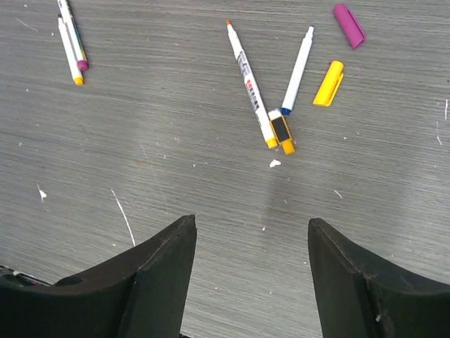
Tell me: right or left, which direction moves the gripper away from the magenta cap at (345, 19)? Left
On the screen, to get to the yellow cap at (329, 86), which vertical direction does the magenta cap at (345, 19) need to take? Down
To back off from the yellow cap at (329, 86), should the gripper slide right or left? Left
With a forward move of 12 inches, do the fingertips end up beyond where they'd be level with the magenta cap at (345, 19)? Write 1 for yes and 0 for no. 1
